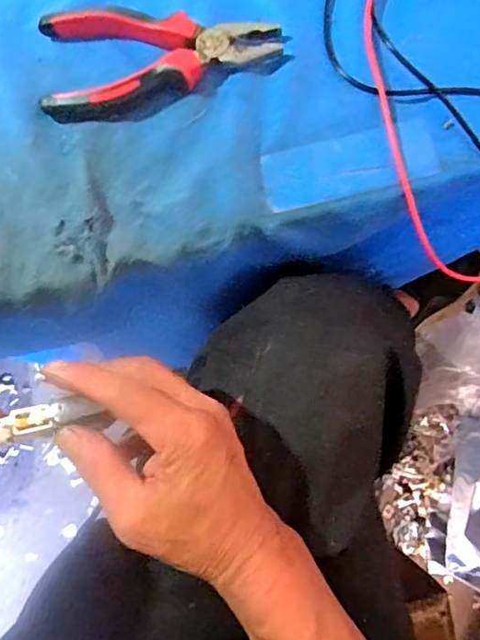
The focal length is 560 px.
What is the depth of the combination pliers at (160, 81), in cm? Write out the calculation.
Edges: (45, 36), (281, 28)
True size parallel to the image plane ≈ 15.7 cm
Apparent size = √((281 - 45)² + (36 - 28)²) = 236 px
Depth = focal length × true size / apparent size = 560 × 15.7 / 236 = 37.3 cm
